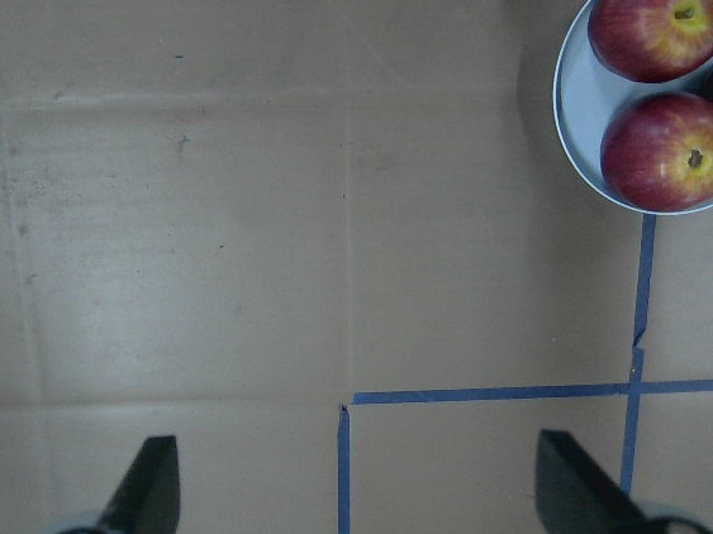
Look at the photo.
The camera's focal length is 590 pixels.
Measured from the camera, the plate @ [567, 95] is forty-two centimetres away.
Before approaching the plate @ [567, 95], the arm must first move seventeen centimetres to the right and thirteen centimetres up.
